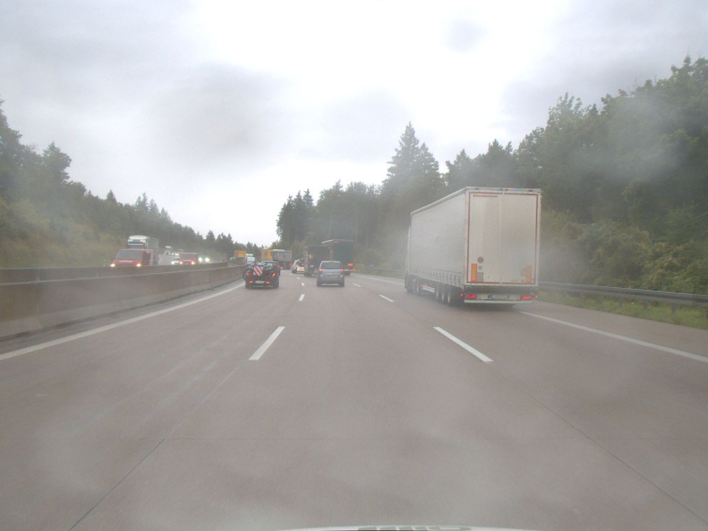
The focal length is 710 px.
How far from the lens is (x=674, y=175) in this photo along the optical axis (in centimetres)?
4609

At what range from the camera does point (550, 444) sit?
6.15 meters

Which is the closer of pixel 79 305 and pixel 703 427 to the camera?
pixel 703 427

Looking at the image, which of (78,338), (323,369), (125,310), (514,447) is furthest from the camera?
(125,310)

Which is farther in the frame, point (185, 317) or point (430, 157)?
point (430, 157)

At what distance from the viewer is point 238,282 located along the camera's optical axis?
38668 mm

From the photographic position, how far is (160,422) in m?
7.07

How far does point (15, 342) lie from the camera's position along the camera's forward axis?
45.6 feet

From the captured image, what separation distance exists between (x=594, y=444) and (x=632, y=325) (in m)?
13.2

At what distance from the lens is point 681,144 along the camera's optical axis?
43.5m

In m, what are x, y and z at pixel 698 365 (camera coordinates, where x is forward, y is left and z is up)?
(10.97, -5.36, -1.49)

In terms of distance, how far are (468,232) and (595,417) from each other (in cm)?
1585

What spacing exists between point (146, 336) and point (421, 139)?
11.4 meters

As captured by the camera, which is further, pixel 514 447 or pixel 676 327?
pixel 676 327

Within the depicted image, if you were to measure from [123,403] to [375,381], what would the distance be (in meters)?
3.19

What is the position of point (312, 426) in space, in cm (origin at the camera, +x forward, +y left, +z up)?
(677, 39, -145)

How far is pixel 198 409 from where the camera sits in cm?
769

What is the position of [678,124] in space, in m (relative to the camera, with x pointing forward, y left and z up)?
(49.10, -22.65, 9.39)

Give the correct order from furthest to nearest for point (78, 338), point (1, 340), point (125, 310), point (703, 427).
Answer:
point (125, 310) > point (78, 338) > point (1, 340) > point (703, 427)

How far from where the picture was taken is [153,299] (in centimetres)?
2544

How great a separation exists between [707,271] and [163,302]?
22327 millimetres

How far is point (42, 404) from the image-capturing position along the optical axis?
793 centimetres

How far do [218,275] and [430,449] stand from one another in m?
33.5
